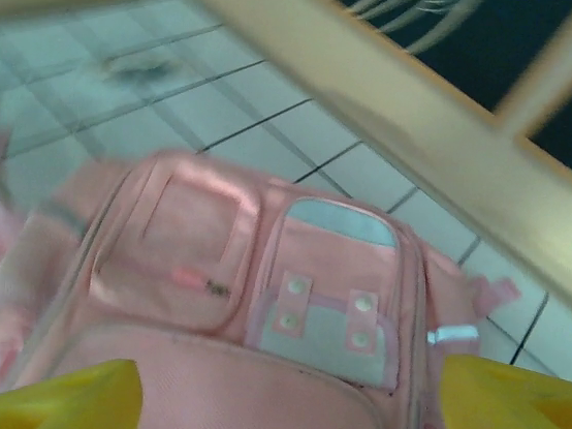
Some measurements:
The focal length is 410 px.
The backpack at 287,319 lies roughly 234 millimeters from the fingertips.
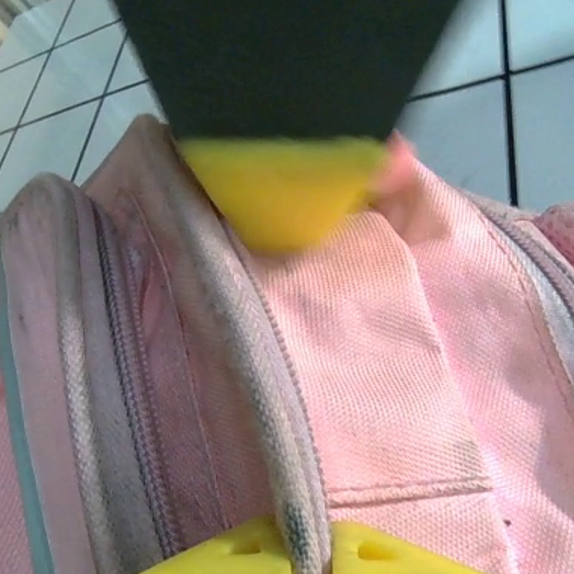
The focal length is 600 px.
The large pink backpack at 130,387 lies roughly 46 millimeters from the fingertips.
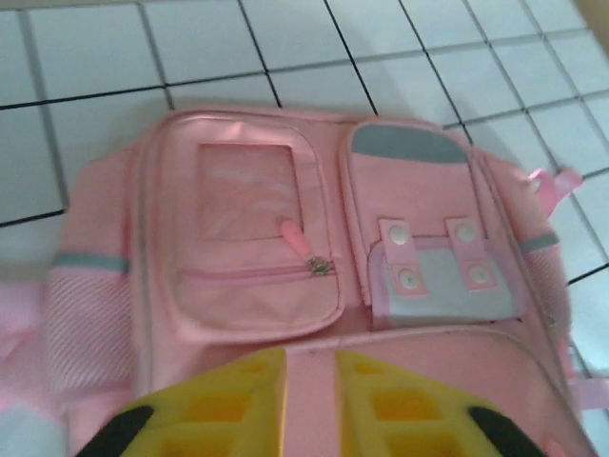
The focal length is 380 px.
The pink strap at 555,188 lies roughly 441 millimeters from the fingertips.
